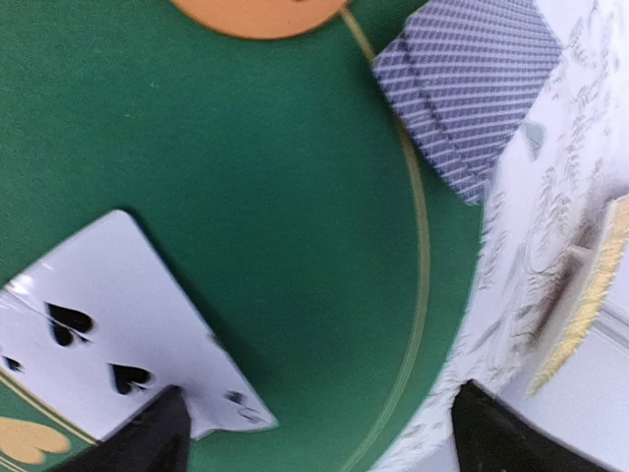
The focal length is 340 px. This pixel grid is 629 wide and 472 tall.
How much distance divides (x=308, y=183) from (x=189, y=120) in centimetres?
3.4

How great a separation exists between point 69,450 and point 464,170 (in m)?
0.17

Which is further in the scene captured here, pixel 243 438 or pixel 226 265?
pixel 243 438

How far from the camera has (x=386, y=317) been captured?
0.12 metres

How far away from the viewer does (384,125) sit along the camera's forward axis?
0.09 metres

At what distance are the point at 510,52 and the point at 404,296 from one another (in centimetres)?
10.3

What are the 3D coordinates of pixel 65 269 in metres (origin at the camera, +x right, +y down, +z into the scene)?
(-0.058, 0.008, 0.062)

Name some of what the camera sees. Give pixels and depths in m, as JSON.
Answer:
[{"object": "face-up spade card", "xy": [108, 324], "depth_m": 0.072}]

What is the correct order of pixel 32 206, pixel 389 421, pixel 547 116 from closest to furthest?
pixel 32 206 → pixel 547 116 → pixel 389 421

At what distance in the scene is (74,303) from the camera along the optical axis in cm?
6.5

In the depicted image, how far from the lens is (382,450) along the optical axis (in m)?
0.19

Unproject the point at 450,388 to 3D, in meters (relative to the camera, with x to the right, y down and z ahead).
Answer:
(0.092, 0.106, 0.201)

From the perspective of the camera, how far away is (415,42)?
0.252ft

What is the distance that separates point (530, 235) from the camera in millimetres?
169

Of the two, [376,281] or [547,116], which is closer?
[376,281]

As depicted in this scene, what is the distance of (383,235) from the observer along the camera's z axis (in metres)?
0.11

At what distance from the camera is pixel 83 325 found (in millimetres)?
69

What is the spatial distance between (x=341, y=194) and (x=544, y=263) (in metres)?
0.19
